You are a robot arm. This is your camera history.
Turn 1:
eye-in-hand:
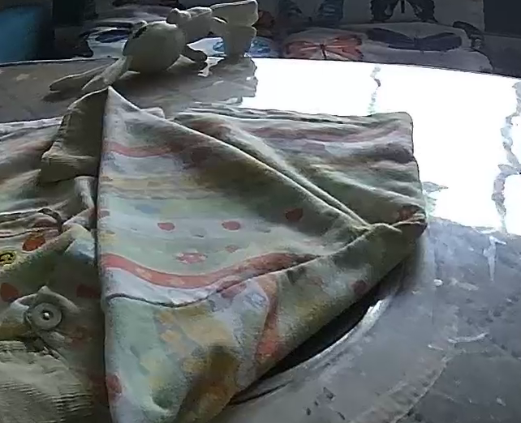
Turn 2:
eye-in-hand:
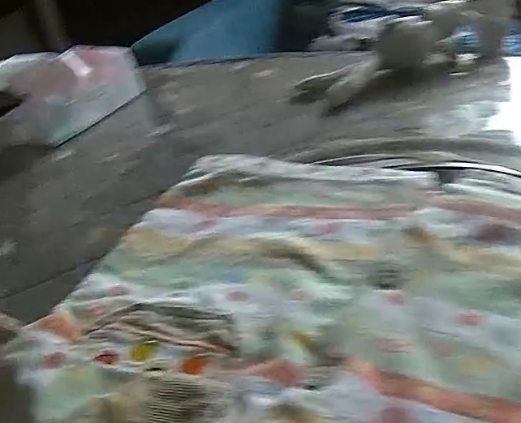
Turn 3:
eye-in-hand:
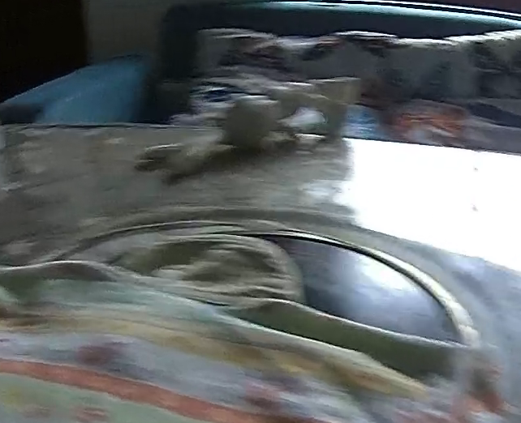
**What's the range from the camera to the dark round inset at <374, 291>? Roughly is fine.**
The distance between the lens and the dark round inset at <374, 291> is 0.33 meters.

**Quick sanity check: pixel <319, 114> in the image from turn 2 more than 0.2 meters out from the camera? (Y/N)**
Y

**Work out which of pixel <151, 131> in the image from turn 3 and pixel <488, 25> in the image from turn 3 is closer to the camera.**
Out of pixel <151, 131> in the image from turn 3 and pixel <488, 25> in the image from turn 3, closest to the camera is pixel <151, 131> in the image from turn 3.

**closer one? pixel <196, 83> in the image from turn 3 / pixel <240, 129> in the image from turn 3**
Between pixel <196, 83> in the image from turn 3 and pixel <240, 129> in the image from turn 3, the one that comes first in depth is pixel <240, 129> in the image from turn 3.

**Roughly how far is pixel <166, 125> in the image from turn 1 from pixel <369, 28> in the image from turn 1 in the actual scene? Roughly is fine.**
Measured in 3D, the distance from pixel <166, 125> in the image from turn 1 to pixel <369, 28> in the image from turn 1 is 1.38 meters.

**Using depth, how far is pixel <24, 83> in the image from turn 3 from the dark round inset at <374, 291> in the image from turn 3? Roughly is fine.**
The real-world distance between pixel <24, 83> in the image from turn 3 and the dark round inset at <374, 291> in the image from turn 3 is approximately 2.51 meters.

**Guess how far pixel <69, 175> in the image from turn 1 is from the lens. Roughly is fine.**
The estimated depth of pixel <69, 175> in the image from turn 1 from the camera is 0.36 meters.

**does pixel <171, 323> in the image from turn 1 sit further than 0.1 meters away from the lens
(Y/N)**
Y

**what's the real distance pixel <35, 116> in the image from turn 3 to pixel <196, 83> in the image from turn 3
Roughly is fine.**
The vector from pixel <35, 116> in the image from turn 3 to pixel <196, 83> in the image from turn 3 has a length of 0.58 meters.

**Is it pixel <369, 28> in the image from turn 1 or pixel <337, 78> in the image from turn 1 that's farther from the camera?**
Of pixel <369, 28> in the image from turn 1 and pixel <337, 78> in the image from turn 1, the one sitting further away is pixel <369, 28> in the image from turn 1.

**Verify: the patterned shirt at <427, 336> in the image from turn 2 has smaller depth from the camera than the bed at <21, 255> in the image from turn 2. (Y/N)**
Y

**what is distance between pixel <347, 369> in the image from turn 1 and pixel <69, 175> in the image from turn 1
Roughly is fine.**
The straight-line distance between pixel <347, 369> in the image from turn 1 and pixel <69, 175> in the image from turn 1 is 0.22 meters.

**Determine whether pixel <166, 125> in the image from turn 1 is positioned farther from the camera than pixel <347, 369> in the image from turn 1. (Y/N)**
Y

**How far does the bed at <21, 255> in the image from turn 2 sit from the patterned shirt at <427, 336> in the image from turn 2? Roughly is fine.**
The patterned shirt at <427, 336> in the image from turn 2 and the bed at <21, 255> in the image from turn 2 sit about 0.27 meters from each other.

